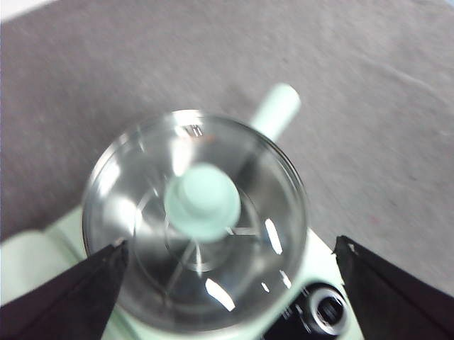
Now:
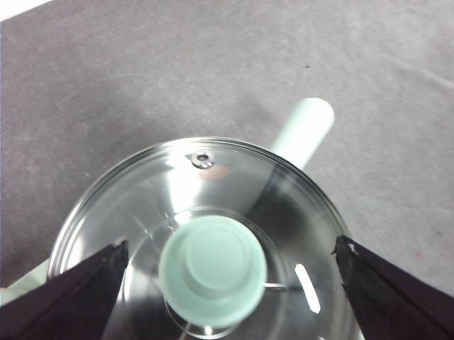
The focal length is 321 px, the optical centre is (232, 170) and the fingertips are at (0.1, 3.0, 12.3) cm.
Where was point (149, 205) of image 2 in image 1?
[153, 167]
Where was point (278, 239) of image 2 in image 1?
[254, 199]
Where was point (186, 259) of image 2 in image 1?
[185, 191]
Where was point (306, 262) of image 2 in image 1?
[274, 216]
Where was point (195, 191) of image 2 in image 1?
[189, 156]
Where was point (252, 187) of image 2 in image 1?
[234, 152]
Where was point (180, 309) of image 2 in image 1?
[181, 227]
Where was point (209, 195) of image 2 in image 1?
[201, 159]
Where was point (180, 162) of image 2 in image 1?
[177, 131]
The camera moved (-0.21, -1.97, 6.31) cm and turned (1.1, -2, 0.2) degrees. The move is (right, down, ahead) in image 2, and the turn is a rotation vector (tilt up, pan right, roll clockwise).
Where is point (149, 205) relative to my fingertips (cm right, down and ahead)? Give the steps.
Same point in image 1: (153, 167)
Lens distortion: small
Without the rotation = (153, 167) rotated by (-1.1, 2, -0.2) degrees = (165, 173)
Shift in y = 173 - 205 = -32 px
Pixels from centre = 173 - 170 = 3 px
Depth = (focal length × move down - pixels from centre × move ahead) / shift = (321 × (-1.97) - 3 × 6.31) / (-32) = (-632.37 - 18.93) / (-32) = -651.3 / (-32) = 20.4 cm
Right of the camera = (x - centre x) × depth / focal length = (149 - 232) × 20.4 / 321 = -5.3 cm
Down from the camera = (y - centre y) × depth / focal length = (205 - 170) × 20.4 / 321 = 2.2 cm
Offset = (right, down, depth) - fingertips = (-5.3, 2.2, 20.4) - (0.1, 3.0, 12.3) = (-5.4, -0.8, 8.1) cm
Between the fingers? no
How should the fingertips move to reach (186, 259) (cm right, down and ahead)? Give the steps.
Same point in image 1: (185, 191)
Lens distortion: small
Without the rotation = (185, 191) rotated by (-1.1, 2, -0.2) degrees = (196, 197)
Shift in y = 197 - 259 = -62 px
Pixels from centre = 197 - 170 = 27 px
Depth = (focal length × move down - pixels from centre × move ahead) / shift = (321 × (-1.97) - 27 × 6.31) / (-62) = (-632.37 - 170.37) / (-62) = -802.74 / (-62) = 12.9 cm
Right of the camera = (x - centre x) × depth / focal length = (186 - 232) × 12.9 / 321 = -1.8 cm
Down from the camera = (y - centre y) × depth / focal length = (259 - 170) × 12.9 / 321 = 3.6 cm
Offset = (right, down, depth) - fingertips = (-1.8, 3.6, 12.9) - (0.1, 3.0, 12.3) = (-1.9, 0.6, 0.6) cm
Between the fingers? yes
